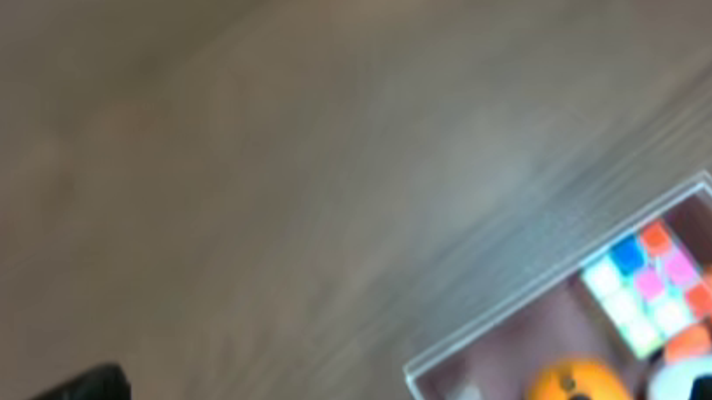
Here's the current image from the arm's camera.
Work out how far pixel (382, 142) is from pixel (296, 322). Measure in cm.
Answer: 15 cm
camera to pixel (200, 217) distance pls
Measure in cm.
Answer: 47 cm
What's the camera depth reading for pixel (406, 91) (cm)?
Answer: 45 cm
what depth is pixel (621, 299) at
Measure in cm.
Answer: 31 cm
Please report the distance between the lens and pixel (296, 322). Measure in cm.
Answer: 42 cm
